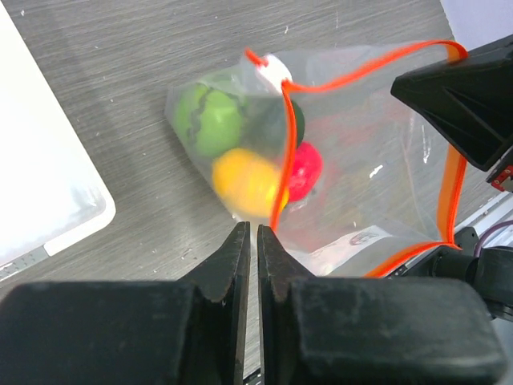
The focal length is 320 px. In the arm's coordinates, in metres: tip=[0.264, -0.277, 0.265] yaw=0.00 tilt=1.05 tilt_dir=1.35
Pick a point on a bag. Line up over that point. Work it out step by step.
Bag: at (330, 152)
Going straight down, the gripper lands at: (181, 231)
Gap right in the picture ≈ 0.200 m
Gap up in the picture ≈ 0.113 m
Picture right, in the arm's axes = (cos(yaw), sin(yaw)) = (cos(0.00), sin(0.00)) = (1.000, 0.000)
Picture up, in the arm's axes = (-sin(yaw), cos(yaw)) = (0.000, 1.000)
Move = gap right × picture right + gap up × picture up = 0.200 × (1.000, 0.000) + 0.113 × (0.000, 1.000) = (0.200, 0.113) m
Target = tip + move = (0.264, -0.277) + (0.200, 0.113) = (0.464, -0.164) m
Distance to move = √(0.200² + 0.113²) = 0.230 m
Already lined up (within 0.02 m)? 0.230 ≥ 0.02, so no
